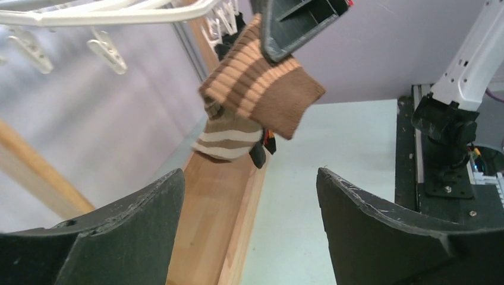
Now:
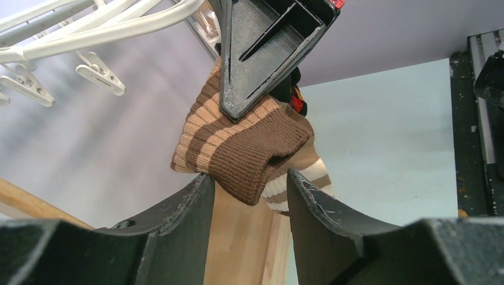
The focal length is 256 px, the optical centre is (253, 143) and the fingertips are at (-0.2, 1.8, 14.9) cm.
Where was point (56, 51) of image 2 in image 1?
[75, 23]
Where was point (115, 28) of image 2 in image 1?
[136, 13]
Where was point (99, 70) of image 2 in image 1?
[107, 48]
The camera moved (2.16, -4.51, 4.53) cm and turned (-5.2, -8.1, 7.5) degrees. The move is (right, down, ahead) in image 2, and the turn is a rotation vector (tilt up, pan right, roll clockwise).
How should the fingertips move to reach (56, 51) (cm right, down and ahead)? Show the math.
Match in image 1: (75, 23)
Lens distortion: small
Corrected for the turn = (75, 23) rotated by (5.2, 8.1, -7.5) degrees = (104, 27)
Parallax in x = 104 - 56 = 48 px
Pixels from centre = 104 - 253 = -149 px
Depth = (focal length × move right - pixels from centre × move ahead) / parallax = (256 × 2.16 - (-149) × 4.53) / 48 = (552.96 - (-674.97)) / 48 = 1227.93 / 48 = 25.6 cm
Right of the camera ≈ -20.0 cm
Down from the camera ≈ -9.3 cm
From the fingertips = (right, down, depth) - fingertips = (-20.0, -9.3, 25.6) - (-0.2, 1.8, 14.9) = (-19.8, -11.1, 10.7) cm
Between the fingers? no
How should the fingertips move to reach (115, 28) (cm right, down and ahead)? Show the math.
Match in image 1: (136, 13)
Lens distortion: small
Corrected for the turn = (136, 13) rotated by (5.2, 8.1, -7.5) degrees = (156, 5)
Parallax in x = 156 - 115 = 41 px
Pixels from centre = 156 - 253 = -97 px
Depth = (focal length × move right - pixels from centre × move ahead) / parallax = (256 × 2.16 - (-97) × 4.53) / 41 = (552.96 - (-439.41)) / 41 = 992.37 / 41 = 24.2 cm
Right of the camera ≈ -13.2 cm
Down from the camera ≈ -11.0 cm
From the fingertips = (right, down, depth) - fingertips = (-13.2, -11.0, 24.2) - (-0.2, 1.8, 14.9) = (-13.0, -12.8, 9.3) cm
Between the fingers? no
